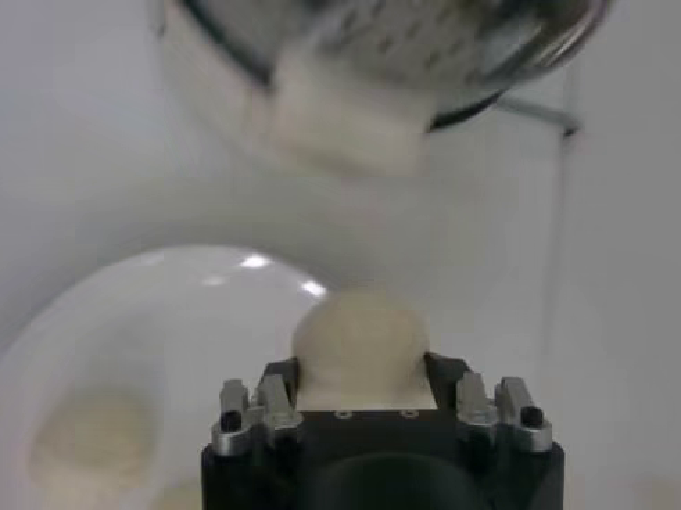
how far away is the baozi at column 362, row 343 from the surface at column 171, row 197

About 0.237 m

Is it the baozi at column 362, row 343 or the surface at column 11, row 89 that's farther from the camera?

The surface at column 11, row 89

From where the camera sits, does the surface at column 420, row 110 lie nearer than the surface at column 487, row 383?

Yes

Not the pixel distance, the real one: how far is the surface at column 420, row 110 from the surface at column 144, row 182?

About 0.245 m

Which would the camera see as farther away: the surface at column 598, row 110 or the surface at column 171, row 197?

The surface at column 598, row 110

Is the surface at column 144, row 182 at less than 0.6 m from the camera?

Yes

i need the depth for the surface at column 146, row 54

About 0.382 m

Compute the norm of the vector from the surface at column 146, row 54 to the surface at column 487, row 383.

About 0.448 m

